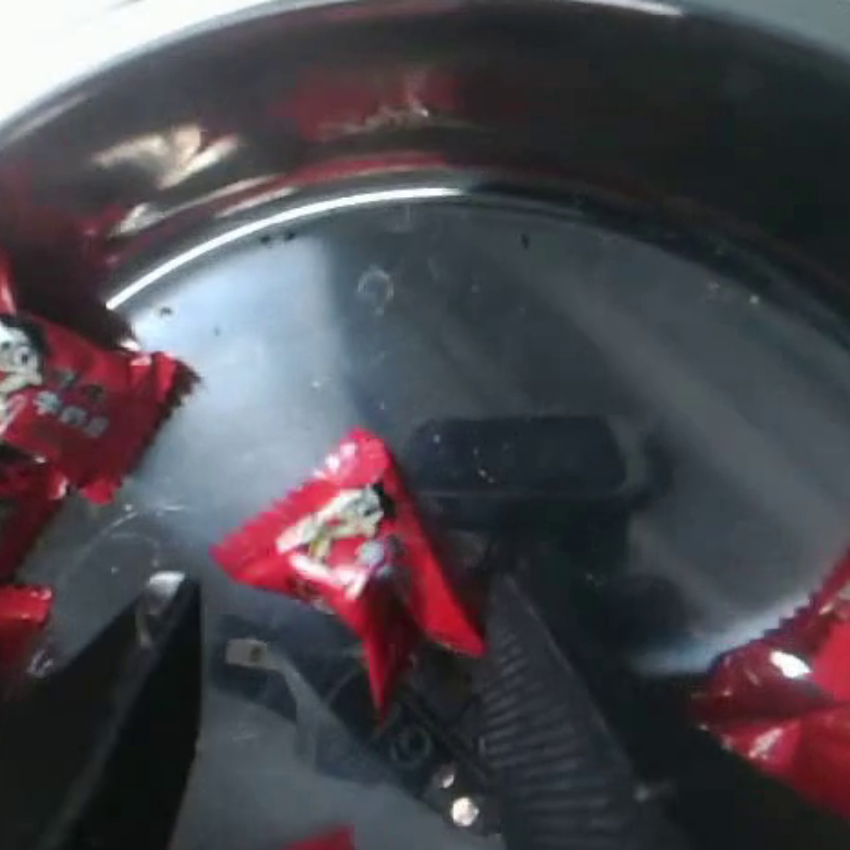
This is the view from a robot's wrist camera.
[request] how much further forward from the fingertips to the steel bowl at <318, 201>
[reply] Roughly 4.7 centimeters ahead of the tips.
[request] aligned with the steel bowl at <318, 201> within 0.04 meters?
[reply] nope
